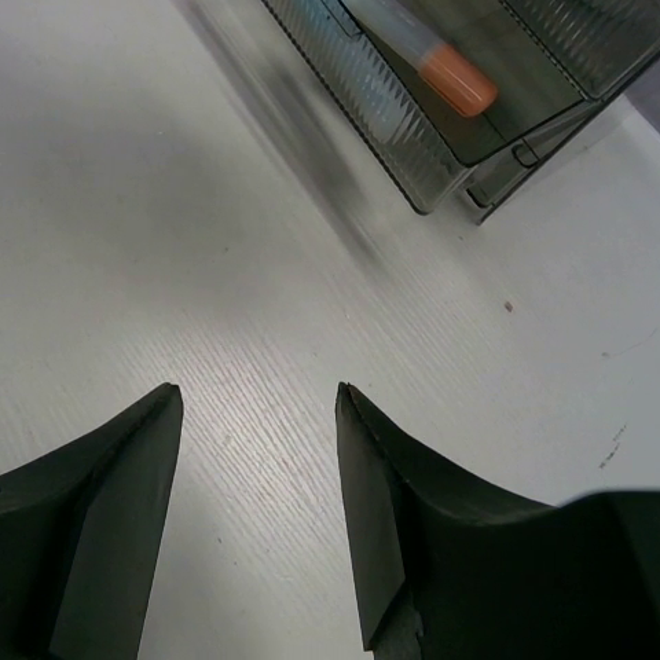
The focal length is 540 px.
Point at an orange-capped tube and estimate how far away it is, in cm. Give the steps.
Position in the image: (465, 88)
Opposite edges: (409, 61), (435, 33)
Apparent size = √((435 − 409)² + (61 − 33)²) = 38 px
Physical size ≈ 2.2 cm
Depth = focal length × physical size ÷ apparent size = 540 × 2.2 ÷ 38 = 31.3 cm
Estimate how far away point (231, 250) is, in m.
0.327
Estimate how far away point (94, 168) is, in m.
0.326
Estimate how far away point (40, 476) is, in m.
0.085
